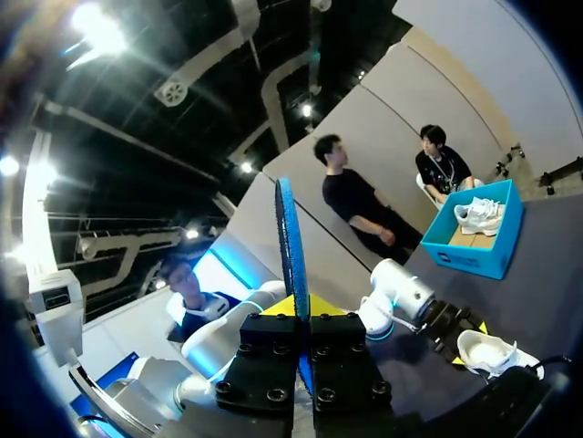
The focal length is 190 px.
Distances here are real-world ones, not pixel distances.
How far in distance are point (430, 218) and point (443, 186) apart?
0.52 metres

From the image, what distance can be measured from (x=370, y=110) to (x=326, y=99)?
140.84 inches

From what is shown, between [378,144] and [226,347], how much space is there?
2.03 metres

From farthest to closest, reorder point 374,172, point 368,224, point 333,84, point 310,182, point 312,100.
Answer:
point 312,100, point 333,84, point 374,172, point 310,182, point 368,224

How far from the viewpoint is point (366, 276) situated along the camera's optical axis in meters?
1.67

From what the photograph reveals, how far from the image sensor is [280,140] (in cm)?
538.6

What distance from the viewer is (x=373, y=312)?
16.84 inches

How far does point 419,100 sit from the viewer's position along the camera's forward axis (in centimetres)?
145.5

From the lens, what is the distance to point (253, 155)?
5315mm

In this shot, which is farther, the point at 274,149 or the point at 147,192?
the point at 274,149

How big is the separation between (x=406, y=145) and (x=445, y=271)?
5.162 feet

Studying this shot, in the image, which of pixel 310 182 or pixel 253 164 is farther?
pixel 253 164

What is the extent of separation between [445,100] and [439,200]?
3.816ft

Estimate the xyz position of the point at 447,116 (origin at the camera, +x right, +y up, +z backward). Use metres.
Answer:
(1.555, 1.170, -1.390)

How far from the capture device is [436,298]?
54.5 cm

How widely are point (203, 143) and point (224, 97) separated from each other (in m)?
1.21

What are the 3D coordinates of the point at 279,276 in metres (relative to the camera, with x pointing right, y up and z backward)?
(-0.265, -0.549, -1.989)

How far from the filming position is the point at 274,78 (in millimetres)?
3389

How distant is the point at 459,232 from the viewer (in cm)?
65.1

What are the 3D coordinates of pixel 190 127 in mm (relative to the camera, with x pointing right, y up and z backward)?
(-2314, 1985, -3061)

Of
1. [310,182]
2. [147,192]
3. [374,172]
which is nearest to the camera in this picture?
[310,182]

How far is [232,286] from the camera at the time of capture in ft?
5.93
